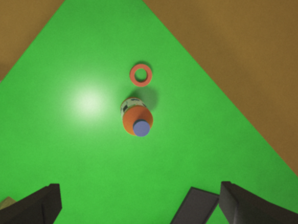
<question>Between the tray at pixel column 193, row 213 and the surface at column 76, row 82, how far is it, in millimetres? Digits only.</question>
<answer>533</answer>
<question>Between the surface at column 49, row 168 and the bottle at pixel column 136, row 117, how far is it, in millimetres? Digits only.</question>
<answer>283</answer>
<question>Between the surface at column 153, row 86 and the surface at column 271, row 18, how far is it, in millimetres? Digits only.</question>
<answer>1261</answer>
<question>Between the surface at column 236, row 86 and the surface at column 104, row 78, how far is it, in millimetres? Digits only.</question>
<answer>1171</answer>
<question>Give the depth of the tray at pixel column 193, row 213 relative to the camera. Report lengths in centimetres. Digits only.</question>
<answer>58.3</answer>
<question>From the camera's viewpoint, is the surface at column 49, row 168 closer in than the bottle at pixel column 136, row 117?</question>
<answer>No.</answer>
